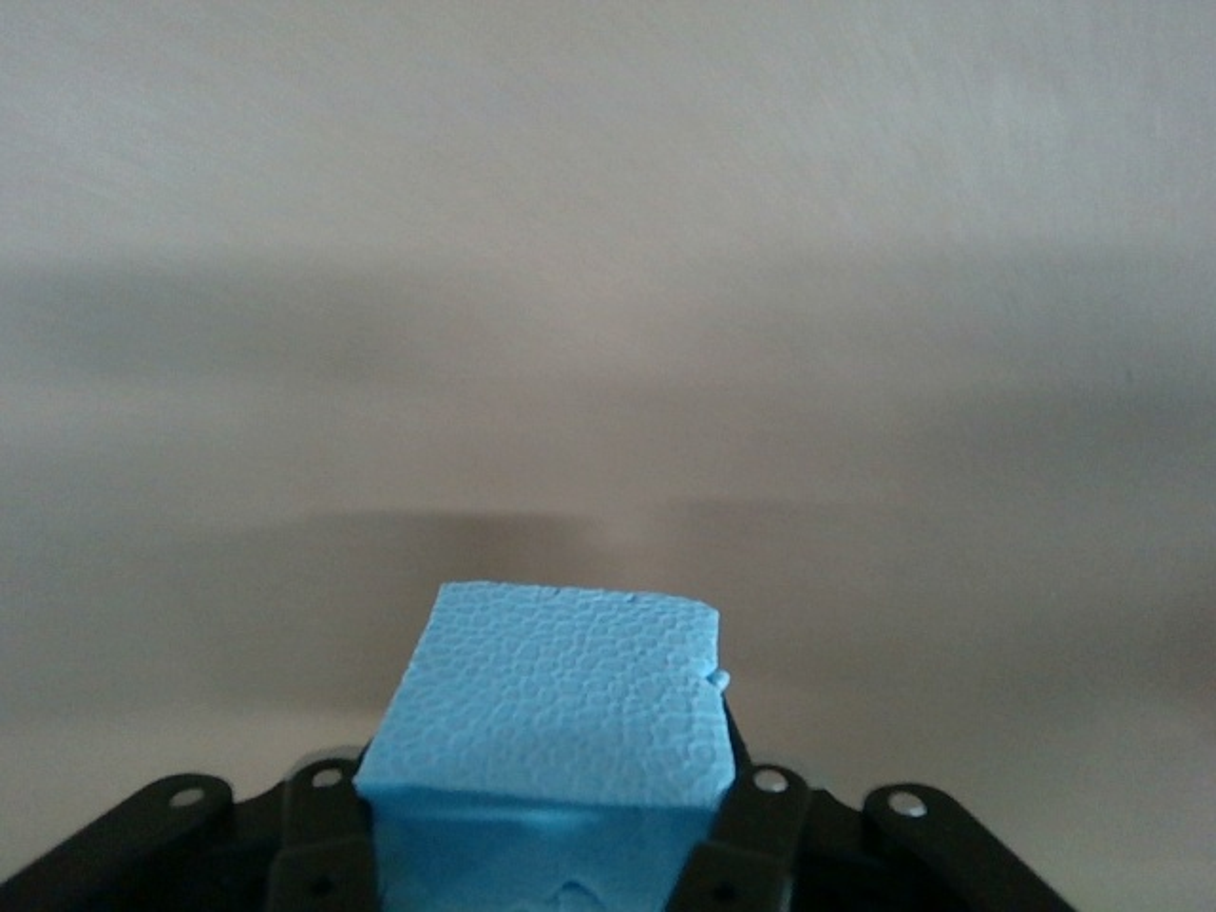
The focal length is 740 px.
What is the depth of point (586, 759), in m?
0.115
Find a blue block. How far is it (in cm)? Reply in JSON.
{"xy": [546, 768], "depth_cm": 11.2}
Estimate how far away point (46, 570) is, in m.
0.212
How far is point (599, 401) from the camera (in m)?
0.201
